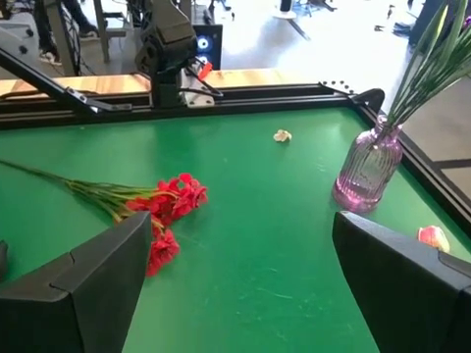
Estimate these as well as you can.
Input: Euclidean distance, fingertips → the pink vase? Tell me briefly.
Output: It measures 13.0 inches.
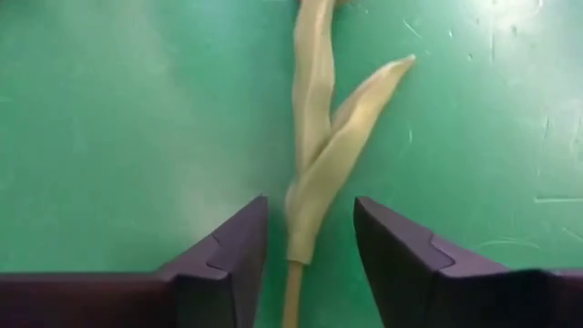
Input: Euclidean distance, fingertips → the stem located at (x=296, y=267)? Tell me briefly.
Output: It measures 0.9 inches.
